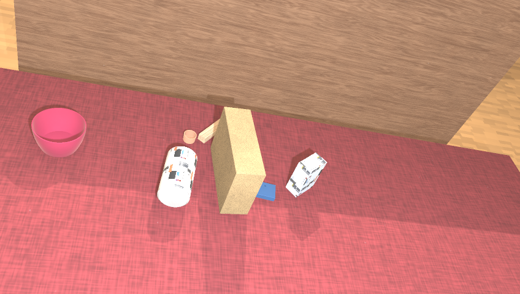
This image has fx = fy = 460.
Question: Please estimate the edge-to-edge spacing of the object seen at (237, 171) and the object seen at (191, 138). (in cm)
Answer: ~4.0 centimetres

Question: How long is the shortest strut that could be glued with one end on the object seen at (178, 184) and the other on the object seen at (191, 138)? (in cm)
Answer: ~7.3 centimetres

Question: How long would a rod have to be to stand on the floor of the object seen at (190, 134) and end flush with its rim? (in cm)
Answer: ~1.4 centimetres

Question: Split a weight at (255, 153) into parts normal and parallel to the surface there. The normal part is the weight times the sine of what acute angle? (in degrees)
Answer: ~90°

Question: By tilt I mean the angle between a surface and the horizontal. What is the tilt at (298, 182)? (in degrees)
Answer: ~90°

